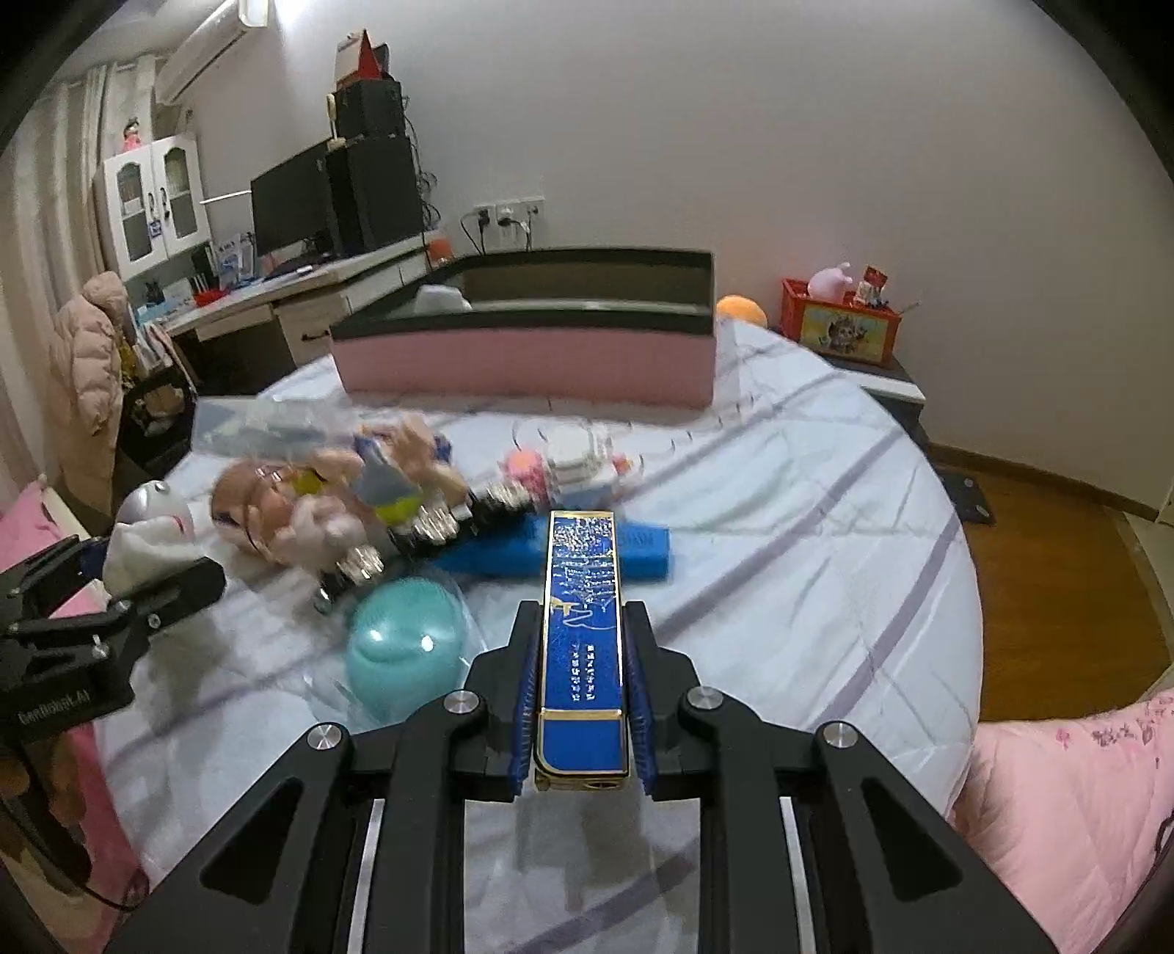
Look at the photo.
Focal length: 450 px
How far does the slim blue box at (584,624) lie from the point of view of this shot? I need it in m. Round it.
0.10m.
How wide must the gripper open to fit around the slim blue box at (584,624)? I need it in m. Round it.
0.02m.
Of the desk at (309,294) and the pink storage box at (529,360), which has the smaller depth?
The pink storage box.
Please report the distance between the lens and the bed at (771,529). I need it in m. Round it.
0.17m.
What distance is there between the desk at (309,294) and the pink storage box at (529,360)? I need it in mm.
1085mm.
